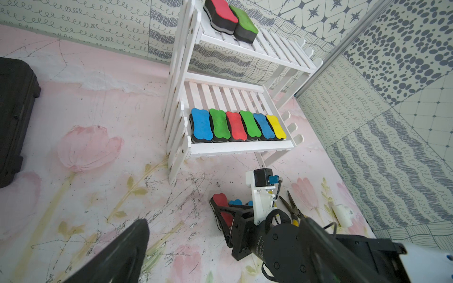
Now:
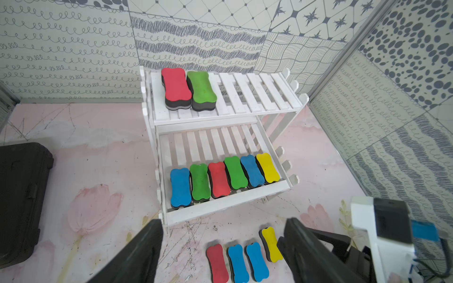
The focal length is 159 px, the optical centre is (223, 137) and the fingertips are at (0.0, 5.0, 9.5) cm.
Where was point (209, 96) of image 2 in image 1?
[252, 27]
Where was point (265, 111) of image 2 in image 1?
[289, 62]
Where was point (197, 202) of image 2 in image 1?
[217, 140]
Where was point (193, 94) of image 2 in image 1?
[238, 20]
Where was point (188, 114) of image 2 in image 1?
[231, 39]
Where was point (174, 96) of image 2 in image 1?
[223, 15]
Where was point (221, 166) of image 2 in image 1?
[237, 115]
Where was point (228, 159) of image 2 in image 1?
[243, 112]
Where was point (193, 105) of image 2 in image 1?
[237, 31]
